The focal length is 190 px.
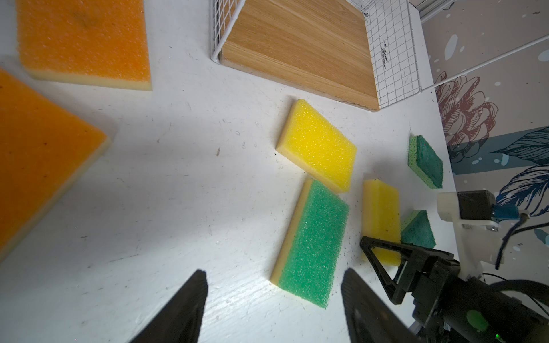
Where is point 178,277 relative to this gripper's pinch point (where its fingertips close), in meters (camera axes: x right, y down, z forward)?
(-0.077, 0.034, 0.065)

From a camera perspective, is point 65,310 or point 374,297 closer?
point 374,297

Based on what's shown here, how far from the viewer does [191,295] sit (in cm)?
7.8

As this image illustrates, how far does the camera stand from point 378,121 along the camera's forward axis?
0.37 m

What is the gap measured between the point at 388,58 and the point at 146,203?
1.733 ft

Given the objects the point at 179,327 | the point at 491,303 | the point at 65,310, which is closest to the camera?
the point at 179,327

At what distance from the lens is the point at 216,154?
0.19m

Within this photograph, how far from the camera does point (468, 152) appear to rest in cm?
57.2

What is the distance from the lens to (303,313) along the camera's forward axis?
0.22m

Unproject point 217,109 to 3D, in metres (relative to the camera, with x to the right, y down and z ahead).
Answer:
(-0.058, -0.055, 0.198)

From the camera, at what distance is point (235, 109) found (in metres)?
0.21

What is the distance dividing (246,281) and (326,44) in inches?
12.47

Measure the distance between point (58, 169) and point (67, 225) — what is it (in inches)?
1.46

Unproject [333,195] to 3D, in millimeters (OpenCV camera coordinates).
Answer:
(76, 33, 243)

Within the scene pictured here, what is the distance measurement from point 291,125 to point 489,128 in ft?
2.16

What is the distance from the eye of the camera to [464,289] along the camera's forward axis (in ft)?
0.66

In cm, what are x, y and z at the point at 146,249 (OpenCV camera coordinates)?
(-9.9, 6.0, 15.0)

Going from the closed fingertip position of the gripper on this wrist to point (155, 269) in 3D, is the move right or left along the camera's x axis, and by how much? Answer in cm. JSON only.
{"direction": "left", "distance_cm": 9.2}

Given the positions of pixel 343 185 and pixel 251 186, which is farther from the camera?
pixel 343 185

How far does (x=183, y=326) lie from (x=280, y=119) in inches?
8.17

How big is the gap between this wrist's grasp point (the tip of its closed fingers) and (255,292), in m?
0.12

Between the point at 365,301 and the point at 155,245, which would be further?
the point at 155,245

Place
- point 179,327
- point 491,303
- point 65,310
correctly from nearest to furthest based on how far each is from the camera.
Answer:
point 179,327, point 65,310, point 491,303

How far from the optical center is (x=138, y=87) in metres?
0.16

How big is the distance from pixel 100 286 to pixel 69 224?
0.148 ft

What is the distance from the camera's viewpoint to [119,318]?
136mm

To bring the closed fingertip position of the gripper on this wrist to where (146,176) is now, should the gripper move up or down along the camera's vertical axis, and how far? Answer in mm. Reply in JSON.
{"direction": "up", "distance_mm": 44}
